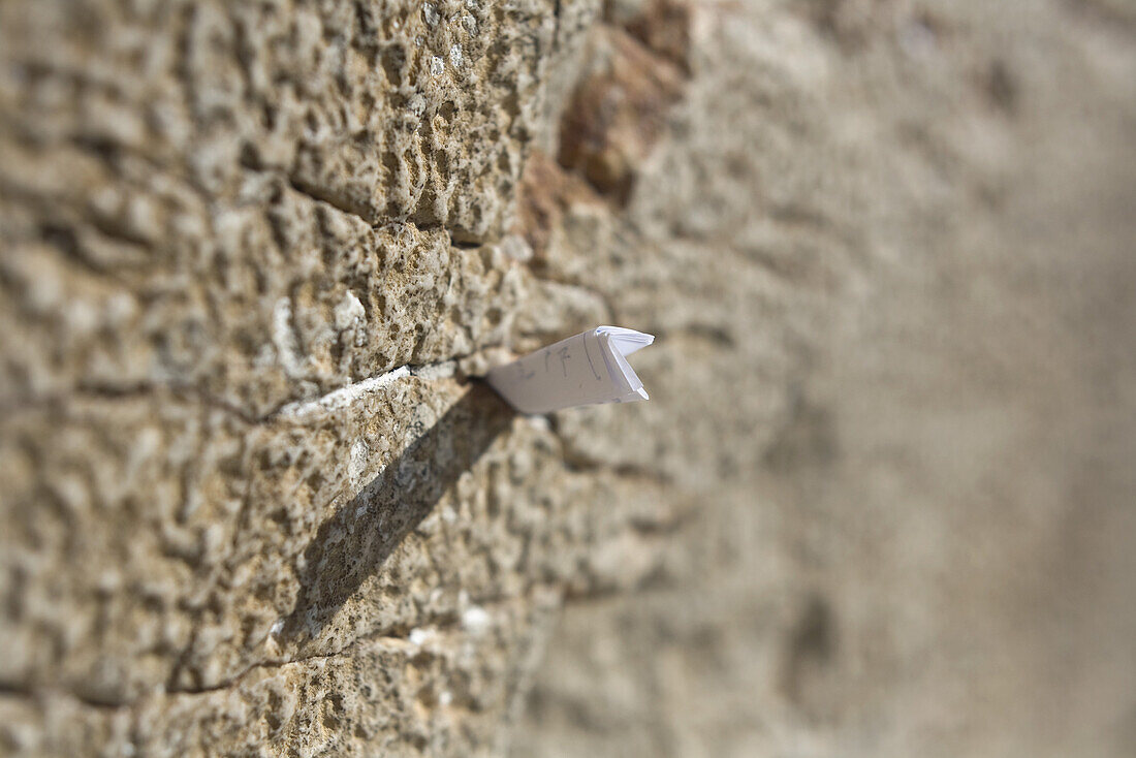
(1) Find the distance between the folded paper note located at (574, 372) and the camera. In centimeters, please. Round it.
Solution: 25cm
